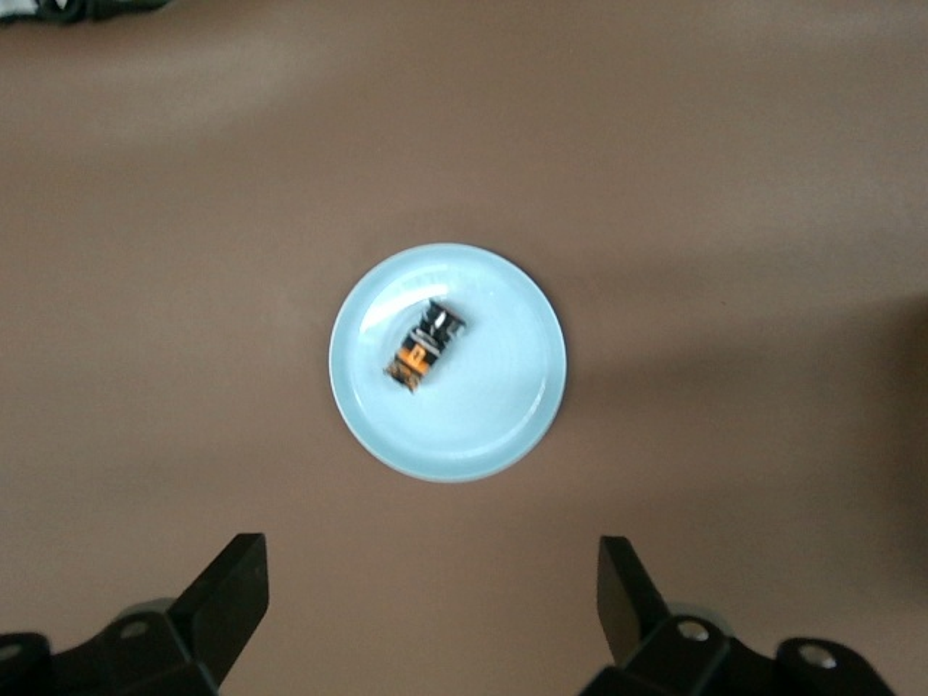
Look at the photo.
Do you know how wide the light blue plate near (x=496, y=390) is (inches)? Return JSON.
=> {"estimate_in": 7.3}
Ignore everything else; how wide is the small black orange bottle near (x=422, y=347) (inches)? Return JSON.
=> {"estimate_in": 1.1}
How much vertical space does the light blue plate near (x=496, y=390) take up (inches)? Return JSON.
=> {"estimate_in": 0.6}
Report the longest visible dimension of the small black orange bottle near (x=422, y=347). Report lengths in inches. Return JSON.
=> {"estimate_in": 2.6}
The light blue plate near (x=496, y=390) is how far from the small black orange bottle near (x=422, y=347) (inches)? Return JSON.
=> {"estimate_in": 2.9}
